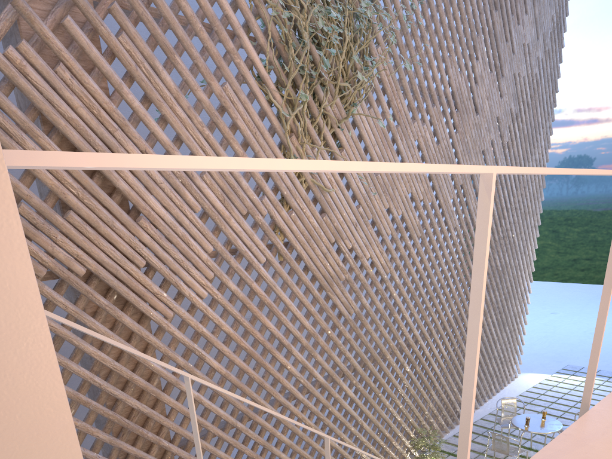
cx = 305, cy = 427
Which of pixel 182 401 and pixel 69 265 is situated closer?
pixel 69 265

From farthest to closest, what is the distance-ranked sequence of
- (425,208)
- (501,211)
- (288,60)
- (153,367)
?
1. (501,211)
2. (425,208)
3. (288,60)
4. (153,367)

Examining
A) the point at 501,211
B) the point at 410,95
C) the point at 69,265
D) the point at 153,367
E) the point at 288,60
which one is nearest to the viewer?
the point at 69,265

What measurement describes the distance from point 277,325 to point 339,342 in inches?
18.0

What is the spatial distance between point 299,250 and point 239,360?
24.4 inches

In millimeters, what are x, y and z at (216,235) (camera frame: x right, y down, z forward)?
(-366, -782, 2002)

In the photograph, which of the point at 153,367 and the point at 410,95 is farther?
the point at 410,95

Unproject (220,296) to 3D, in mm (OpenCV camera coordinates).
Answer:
(-351, -537, 2013)

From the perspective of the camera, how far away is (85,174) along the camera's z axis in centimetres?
151

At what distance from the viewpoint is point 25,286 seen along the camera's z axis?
7.7 inches

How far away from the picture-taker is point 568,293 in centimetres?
1009

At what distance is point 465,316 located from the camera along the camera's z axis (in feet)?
13.6

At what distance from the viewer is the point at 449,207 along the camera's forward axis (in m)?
3.37

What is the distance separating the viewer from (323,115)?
2.32 m

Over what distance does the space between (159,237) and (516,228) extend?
384cm

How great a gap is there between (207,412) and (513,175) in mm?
3628

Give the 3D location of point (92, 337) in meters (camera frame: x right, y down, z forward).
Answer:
(-0.74, -0.31, 1.70)

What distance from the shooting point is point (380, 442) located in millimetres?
3366

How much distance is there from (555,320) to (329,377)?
6.61m

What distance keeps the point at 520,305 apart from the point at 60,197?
186 inches

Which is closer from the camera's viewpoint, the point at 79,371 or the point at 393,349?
the point at 79,371

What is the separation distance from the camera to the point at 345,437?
3.00m

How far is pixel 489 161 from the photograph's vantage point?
12.1 feet
